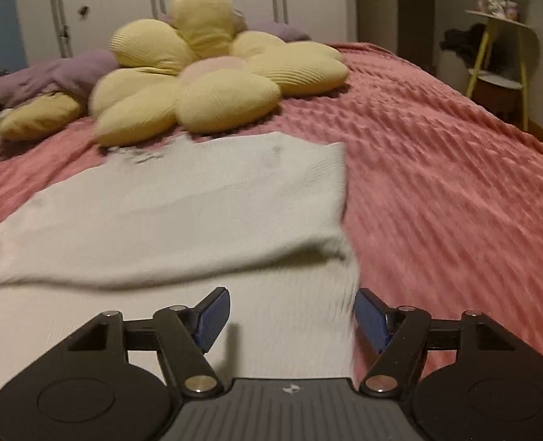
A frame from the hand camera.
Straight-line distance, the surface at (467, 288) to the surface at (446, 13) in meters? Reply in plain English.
roughly 3.109 meters

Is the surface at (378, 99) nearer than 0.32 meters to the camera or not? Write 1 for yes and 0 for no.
0

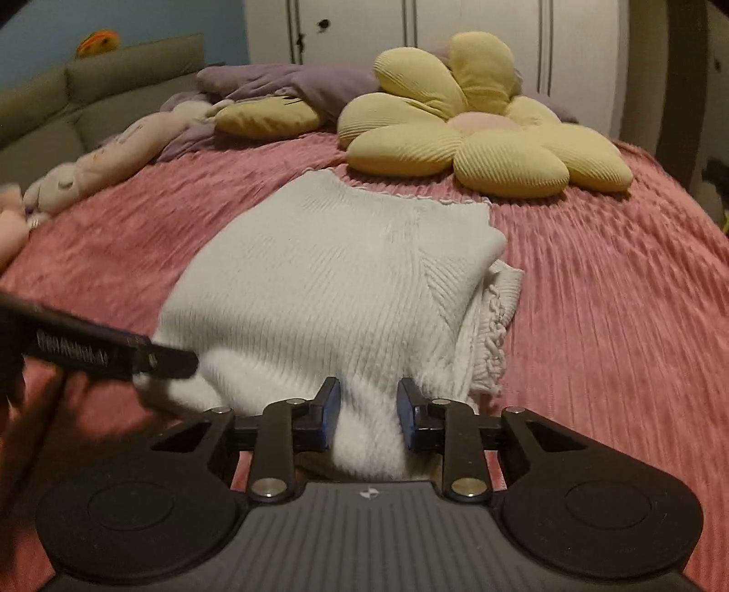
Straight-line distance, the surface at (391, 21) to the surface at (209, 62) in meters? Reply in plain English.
roughly 1.255 meters

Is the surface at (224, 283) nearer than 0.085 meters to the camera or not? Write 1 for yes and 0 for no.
0

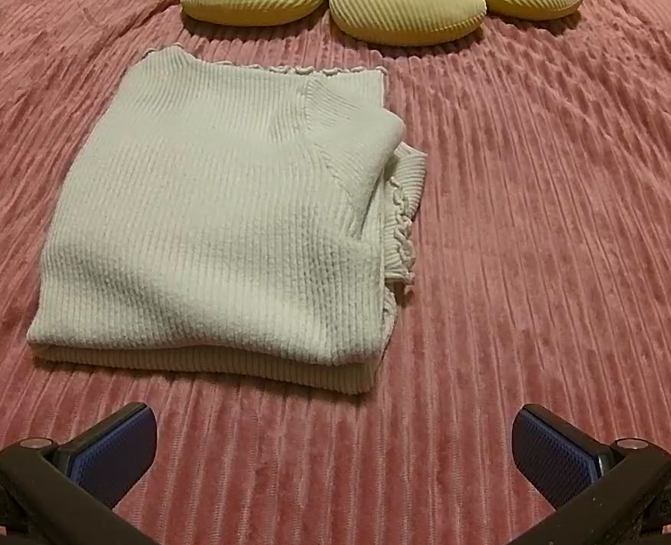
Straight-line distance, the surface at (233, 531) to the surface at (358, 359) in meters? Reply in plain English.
roughly 0.102 meters

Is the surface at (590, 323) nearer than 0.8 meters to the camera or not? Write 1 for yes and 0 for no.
1

